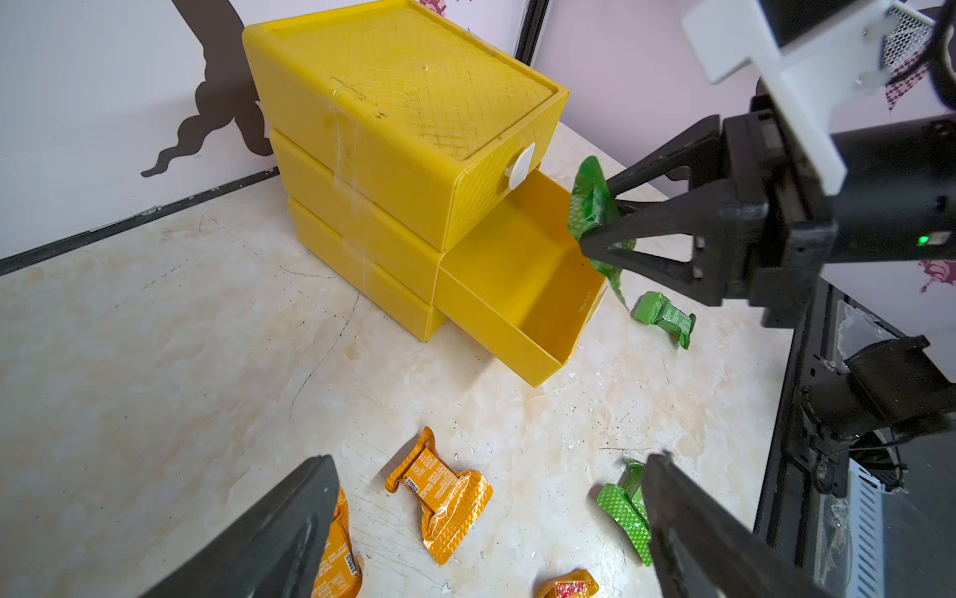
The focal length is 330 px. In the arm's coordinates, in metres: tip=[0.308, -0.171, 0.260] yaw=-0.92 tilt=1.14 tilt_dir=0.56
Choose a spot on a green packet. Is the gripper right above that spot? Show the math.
Green packet: pixel (592, 213)
Going straight down, the gripper lands at: (426, 534)
Offset right in the image ≈ 0.067 m
Offset up in the image ≈ 0.133 m
Image right, in the arm's axes = (cos(yaw), sin(yaw)) = (cos(-0.92), sin(-0.92)) = (0.606, -0.796)
Image up, in the arm's axes = (-sin(yaw), cos(yaw)) = (0.796, 0.606)
Move = offset right × image right + offset up × image up = 0.067 × (0.606, -0.796) + 0.133 × (0.796, 0.606) = (0.146, 0.027) m
New position = tip + move = (0.308, -0.171) + (0.146, 0.027) = (0.454, -0.144) m
Length of the move = √(0.146² + 0.027²) = 0.148 m
Lined up (within 0.02 m)? 0.148 ≥ 0.02, so no
